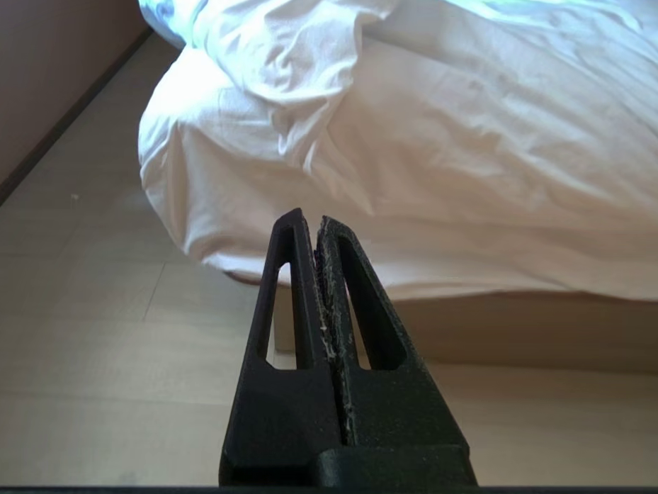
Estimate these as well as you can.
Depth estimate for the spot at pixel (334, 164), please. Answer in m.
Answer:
0.575
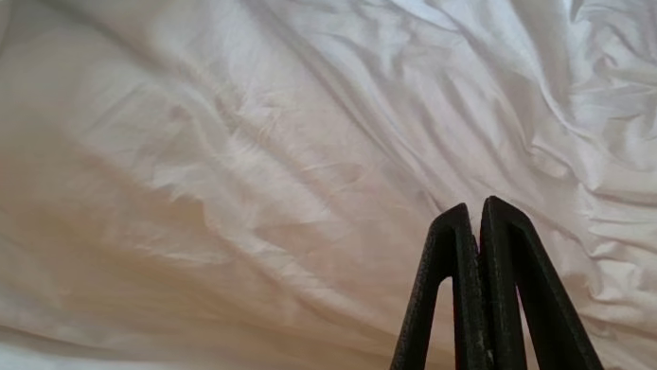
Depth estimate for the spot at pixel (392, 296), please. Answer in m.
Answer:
0.396
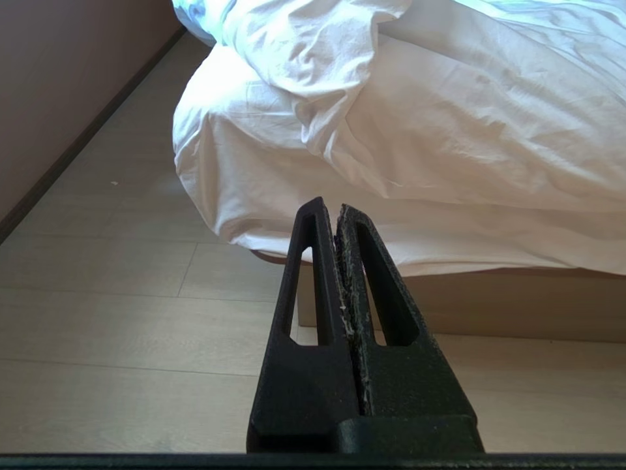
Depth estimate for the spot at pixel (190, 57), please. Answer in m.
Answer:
2.148
